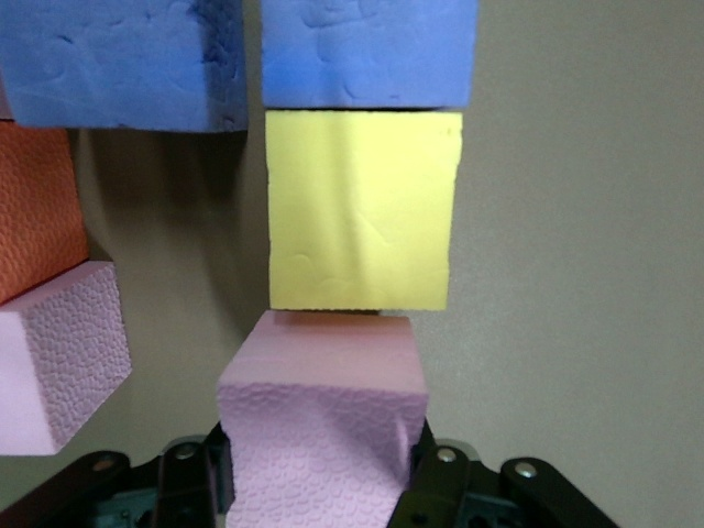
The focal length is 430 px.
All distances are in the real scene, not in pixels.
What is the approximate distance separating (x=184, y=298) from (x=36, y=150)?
0.083m

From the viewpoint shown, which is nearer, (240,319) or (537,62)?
(537,62)

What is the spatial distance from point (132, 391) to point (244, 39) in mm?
177

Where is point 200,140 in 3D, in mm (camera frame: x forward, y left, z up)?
(182, 66, 55)

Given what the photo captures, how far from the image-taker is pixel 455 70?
0.122m

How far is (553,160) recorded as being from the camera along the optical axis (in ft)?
0.614

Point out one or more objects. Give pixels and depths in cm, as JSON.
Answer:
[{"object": "pink cube", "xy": [323, 424], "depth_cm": 12.3}]

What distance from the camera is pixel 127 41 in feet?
0.390

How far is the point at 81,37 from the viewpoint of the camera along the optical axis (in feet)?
0.387

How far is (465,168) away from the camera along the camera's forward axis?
0.615ft

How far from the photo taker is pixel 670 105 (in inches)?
7.13

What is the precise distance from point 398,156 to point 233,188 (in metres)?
0.090

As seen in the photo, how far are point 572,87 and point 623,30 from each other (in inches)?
1.09

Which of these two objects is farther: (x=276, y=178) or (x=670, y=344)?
(x=670, y=344)

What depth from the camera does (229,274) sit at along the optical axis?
20.1cm

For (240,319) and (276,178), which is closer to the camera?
(276,178)

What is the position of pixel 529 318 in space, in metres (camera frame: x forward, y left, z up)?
(0.211, -0.086, -0.025)

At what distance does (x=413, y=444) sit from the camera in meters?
0.124
